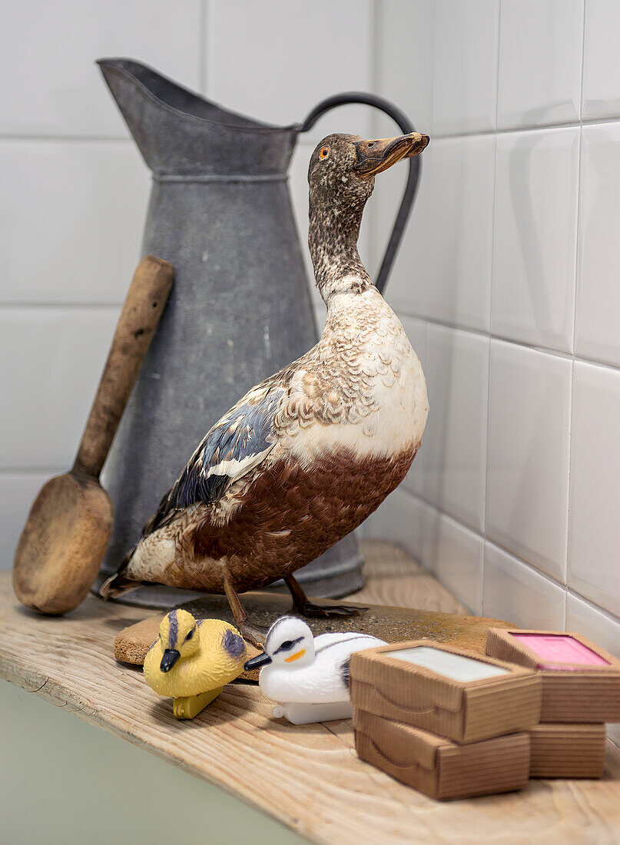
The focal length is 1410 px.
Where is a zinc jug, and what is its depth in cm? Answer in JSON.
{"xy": [213, 295], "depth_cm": 111.5}
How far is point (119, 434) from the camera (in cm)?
117.3
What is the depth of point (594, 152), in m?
0.93
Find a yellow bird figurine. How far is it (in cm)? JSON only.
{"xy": [193, 661], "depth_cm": 90.6}
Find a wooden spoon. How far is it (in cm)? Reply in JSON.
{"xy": [78, 491], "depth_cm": 111.3}
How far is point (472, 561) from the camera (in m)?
1.17
